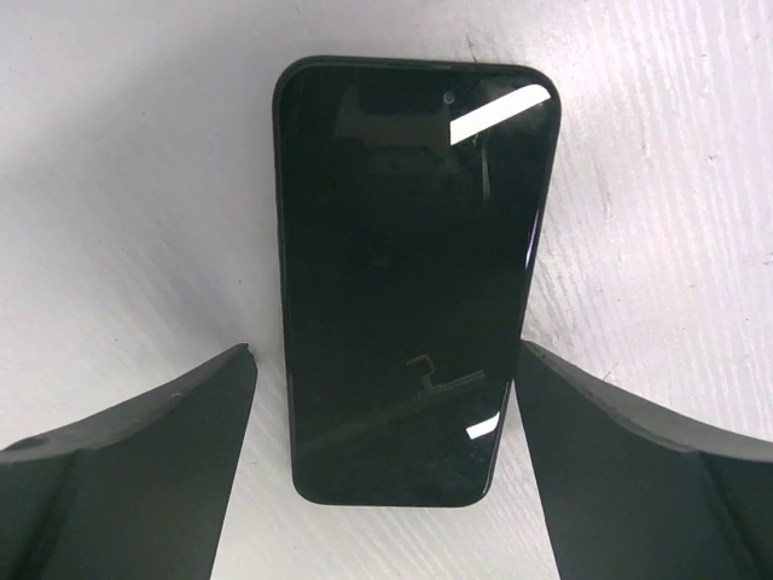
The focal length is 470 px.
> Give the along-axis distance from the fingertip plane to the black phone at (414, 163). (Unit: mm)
24 millimeters
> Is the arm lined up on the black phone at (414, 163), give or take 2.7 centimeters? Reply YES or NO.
NO
